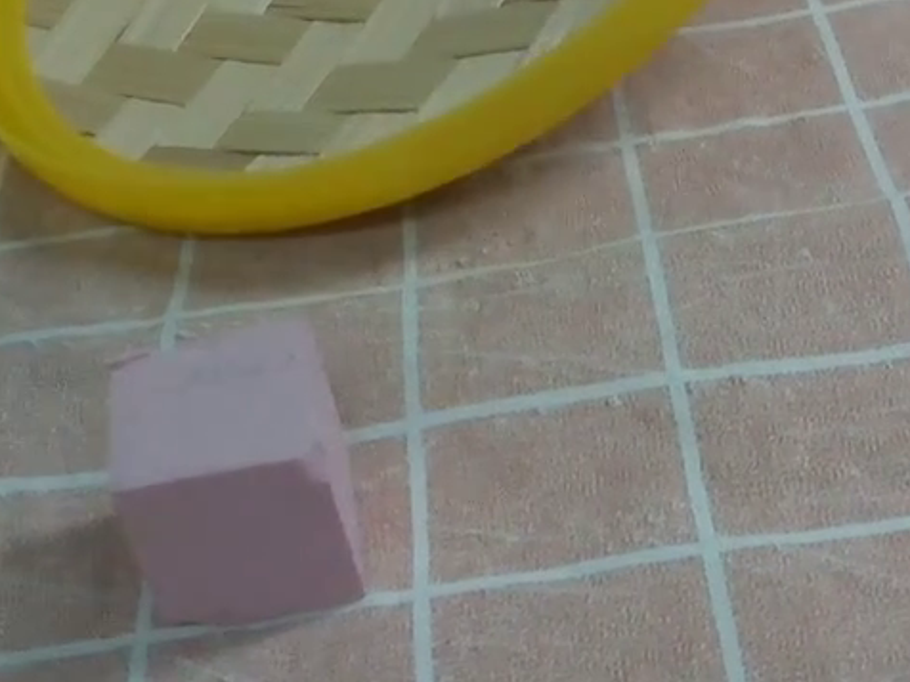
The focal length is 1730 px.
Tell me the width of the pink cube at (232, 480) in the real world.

Looks like 3.7 centimeters.

